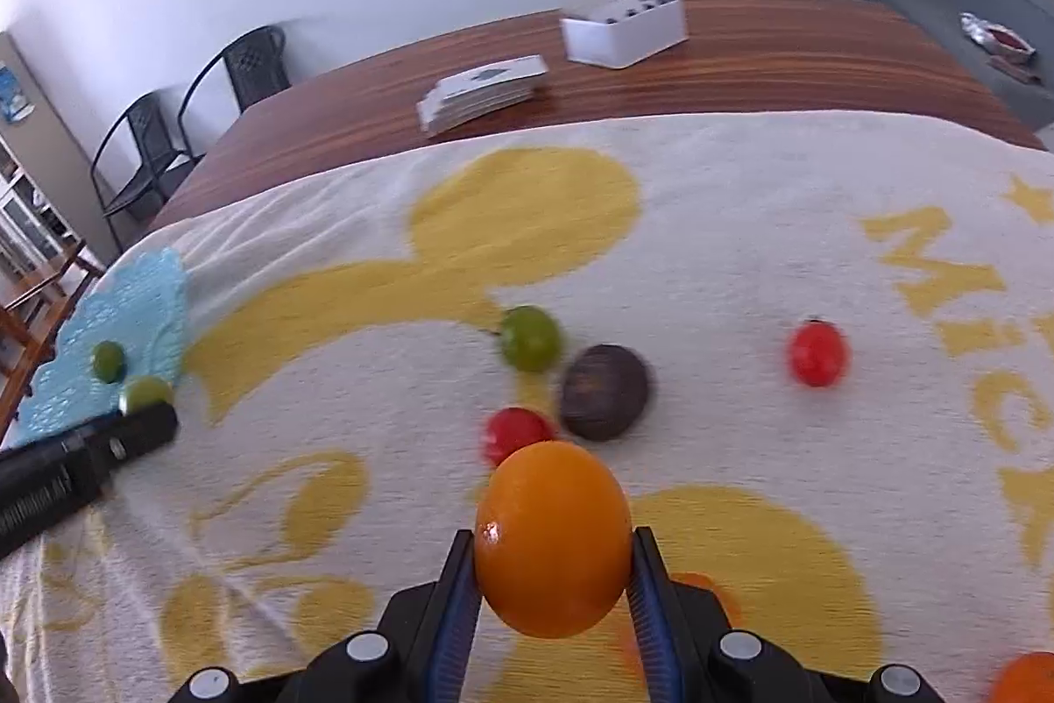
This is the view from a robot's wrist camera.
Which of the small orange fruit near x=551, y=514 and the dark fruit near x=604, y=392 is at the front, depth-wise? the small orange fruit
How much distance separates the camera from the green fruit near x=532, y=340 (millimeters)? 232 mm
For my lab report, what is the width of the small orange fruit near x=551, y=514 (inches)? 1.2 in
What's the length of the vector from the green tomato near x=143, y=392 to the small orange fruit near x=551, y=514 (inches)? 7.3 in
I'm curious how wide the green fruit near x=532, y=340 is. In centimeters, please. 2.7 cm
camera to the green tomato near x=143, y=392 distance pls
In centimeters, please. 17.4 cm
